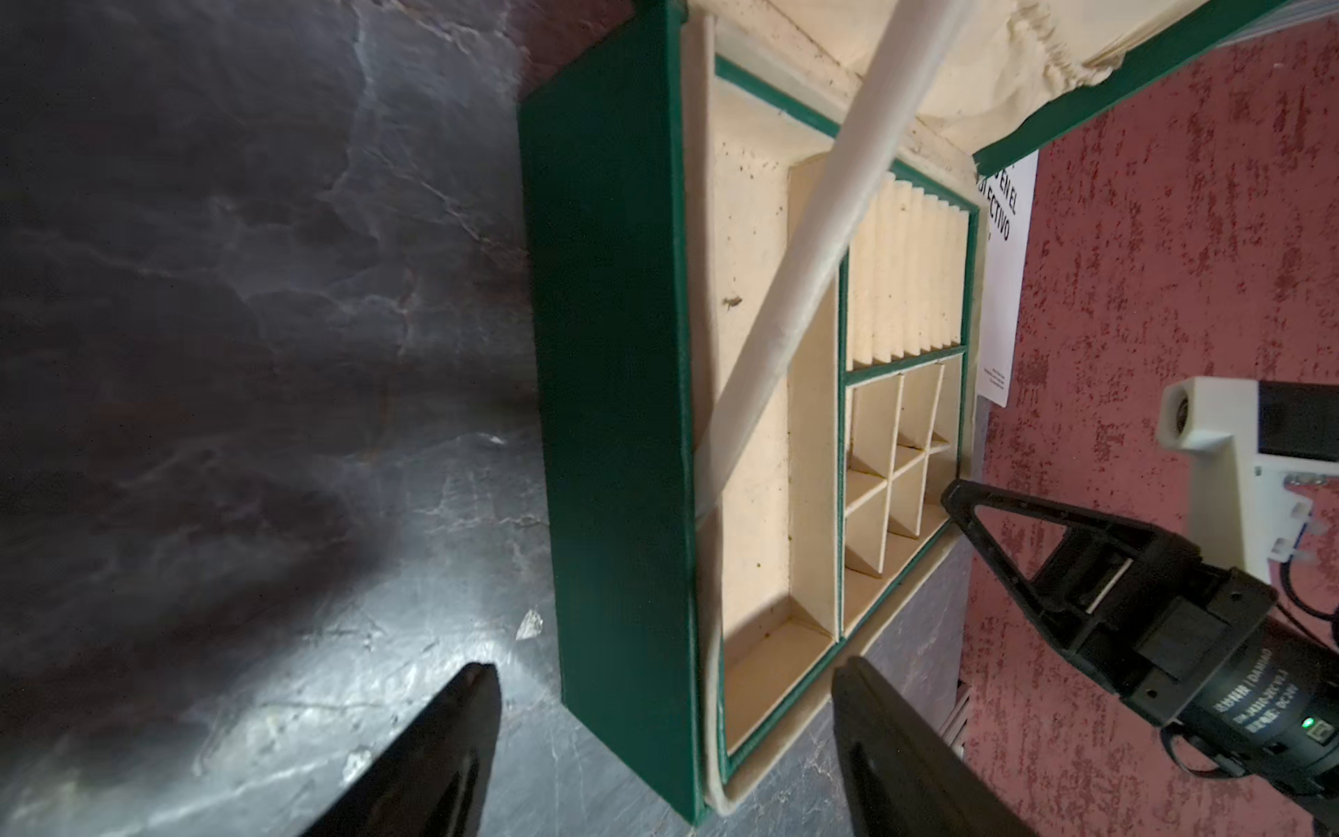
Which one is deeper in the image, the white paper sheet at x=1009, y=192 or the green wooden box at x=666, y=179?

the white paper sheet

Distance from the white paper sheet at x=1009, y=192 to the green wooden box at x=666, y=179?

38.6 cm

